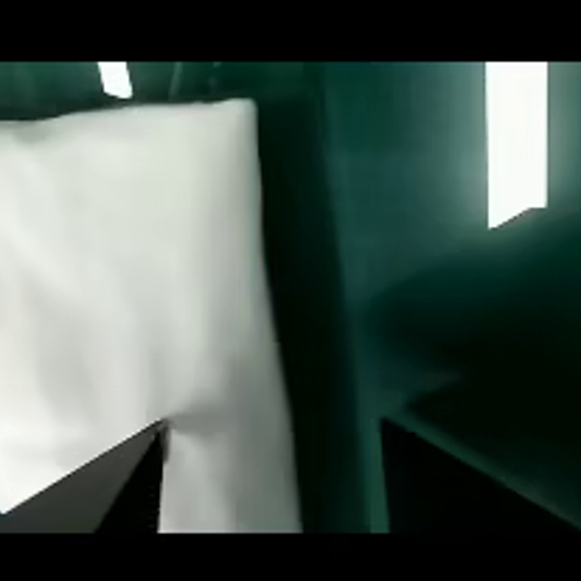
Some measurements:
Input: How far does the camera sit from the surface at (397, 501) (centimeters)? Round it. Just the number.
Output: 16
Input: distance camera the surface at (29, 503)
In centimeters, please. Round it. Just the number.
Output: 12
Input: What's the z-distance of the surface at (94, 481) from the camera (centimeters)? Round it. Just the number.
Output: 12
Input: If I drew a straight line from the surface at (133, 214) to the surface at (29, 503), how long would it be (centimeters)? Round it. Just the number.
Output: 7
